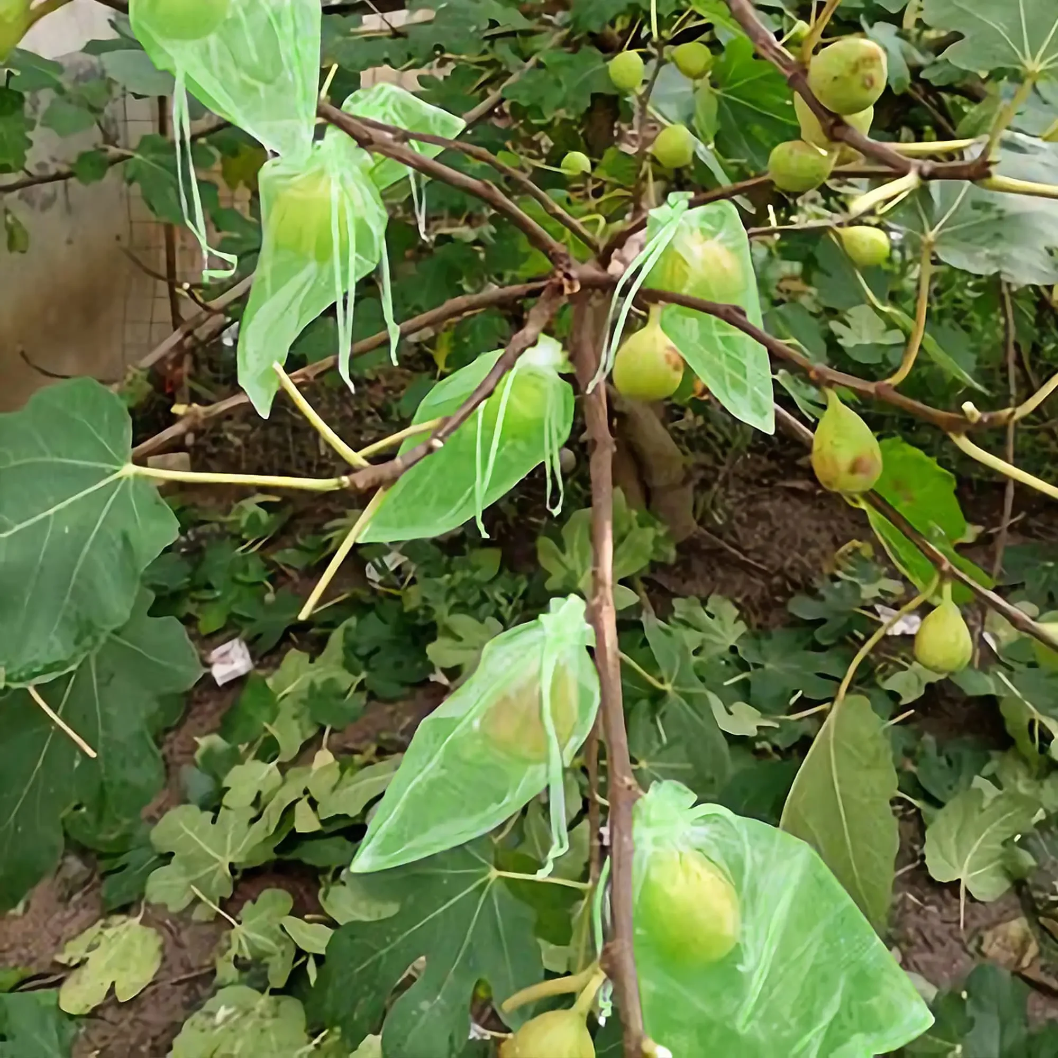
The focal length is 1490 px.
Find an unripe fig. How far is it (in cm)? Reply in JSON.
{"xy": [687, 908], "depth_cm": 59.3}
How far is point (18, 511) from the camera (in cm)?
74.0
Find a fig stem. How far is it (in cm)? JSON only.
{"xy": [918, 315], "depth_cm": 79.7}
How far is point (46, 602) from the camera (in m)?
0.74
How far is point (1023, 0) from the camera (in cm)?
80.1
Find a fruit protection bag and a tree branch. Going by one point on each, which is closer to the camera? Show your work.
Fruit protection bag: pixel (309, 256), depth ~ 63.1 cm
Tree branch: pixel (329, 363), depth ~ 89.3 cm
Compare the depths: 63.1 < 89.3
Closer: fruit protection bag
